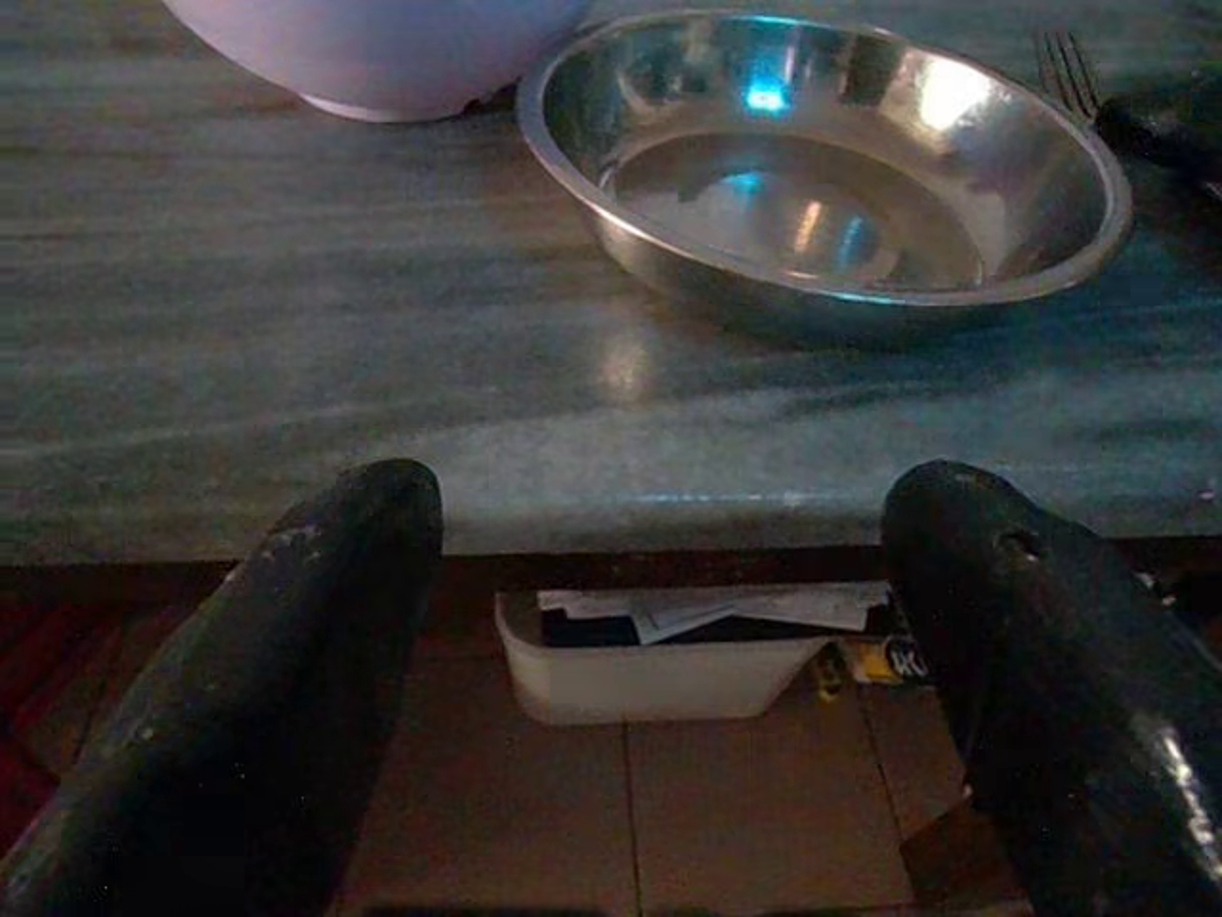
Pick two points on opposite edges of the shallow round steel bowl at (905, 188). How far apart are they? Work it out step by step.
Actual size ≈ 14.1 cm
Edge pixels: (529, 141), (1129, 217)
Size in pixels = √((1129 - 529)² + (217 - 141)²) = 605 px
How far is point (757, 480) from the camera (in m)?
0.16
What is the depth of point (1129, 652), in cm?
6.1
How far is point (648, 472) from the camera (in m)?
0.15
